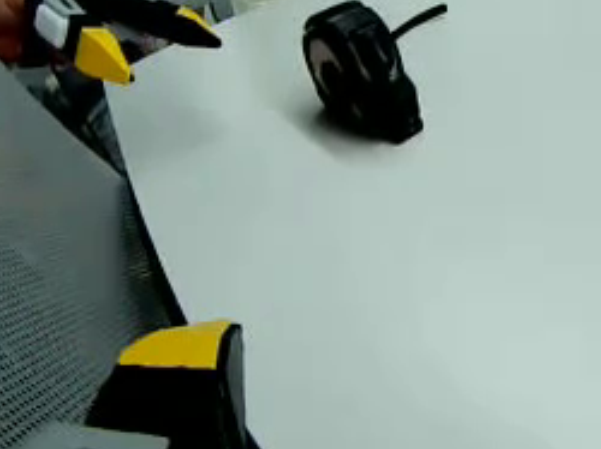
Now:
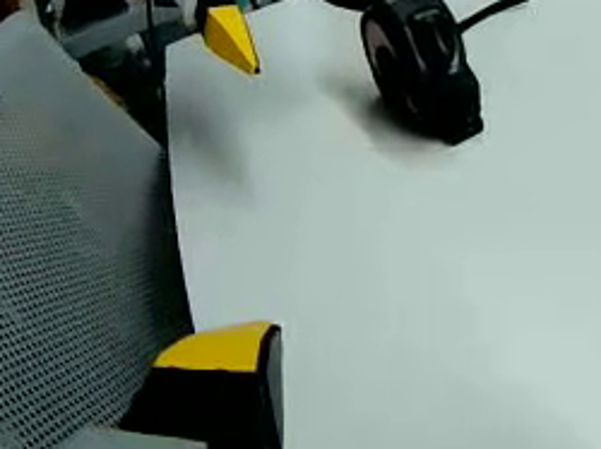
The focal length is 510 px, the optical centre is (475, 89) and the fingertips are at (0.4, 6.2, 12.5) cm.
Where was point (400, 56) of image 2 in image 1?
[345, 69]
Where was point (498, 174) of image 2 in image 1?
[443, 173]
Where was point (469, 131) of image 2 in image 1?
[411, 132]
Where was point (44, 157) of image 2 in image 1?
[24, 184]
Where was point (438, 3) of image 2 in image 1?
[375, 18]
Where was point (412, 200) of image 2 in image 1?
[369, 195]
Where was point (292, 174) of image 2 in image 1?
[253, 181]
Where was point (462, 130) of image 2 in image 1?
[405, 131]
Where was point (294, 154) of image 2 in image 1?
[247, 164]
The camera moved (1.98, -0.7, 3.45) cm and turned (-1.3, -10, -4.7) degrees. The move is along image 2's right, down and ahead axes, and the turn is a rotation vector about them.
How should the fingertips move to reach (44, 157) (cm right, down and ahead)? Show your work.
Match in image 1: (24, 184)
Lens distortion: too large to triangulate
Depth ~ 20.8 cm
Right of the camera ~ -24.2 cm
Down from the camera ~ 3.8 cm
Offset = (right, down, depth) - fingertips = (-24.2, 3.8, 20.8) - (0.4, 6.2, 12.5) = (-24.6, -2.4, 8.3) cm
Would the fingertips close on that exact spot? no
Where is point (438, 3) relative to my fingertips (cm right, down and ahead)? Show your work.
Match in image 1: (375, 18)
Lens distortion: small
Corrected for the turn = (375, 18) rotated by (1.3, 10, 4.7) degrees = (471, 3)
Disparity in x = 471 - 438 = 33 px
Pixels from centre = 471 - 475 = -4 px
Depth = (focal length * move right - pixels from centre * move ahead) / disparity = (510 * 1.98 - (-4) * 3.45) / 33 = (1009.8 - (-13.8)) / 33 = 1023.6 / 33 = 31.0 cm
Right of the camera = (x - centre x) * depth / focal length = (438 - 475) * 31.0 / 510 = -2.2 cm
Down from the camera = (y - centre y) * depth / focal length = (3 - 89) * 31.0 / 510 = -5.2 cm
Offset = (right, down, depth) - fingertips = (-2.2, -5.2, 31.0) - (0.4, 6.2, 12.5) = (-2.6, -11.4, 18.5) cm
Would the fingertips close on that exact spot? no
